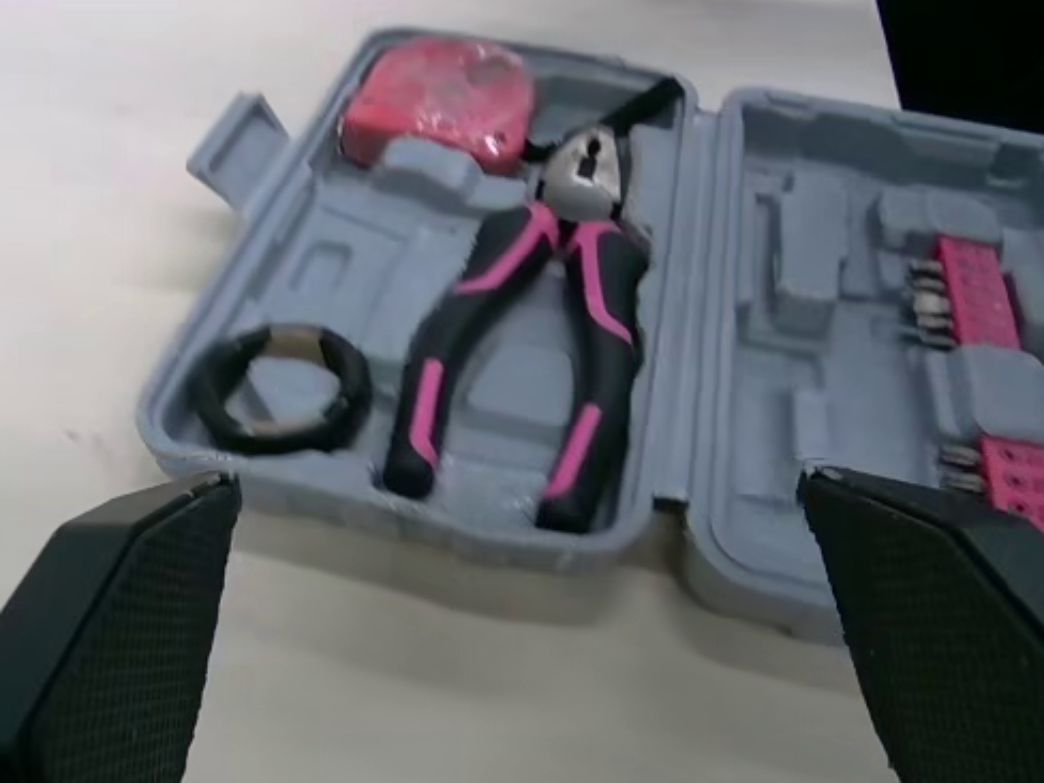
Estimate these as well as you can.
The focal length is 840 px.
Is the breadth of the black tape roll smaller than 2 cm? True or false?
false

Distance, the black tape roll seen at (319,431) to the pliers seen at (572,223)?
about 10.4 cm

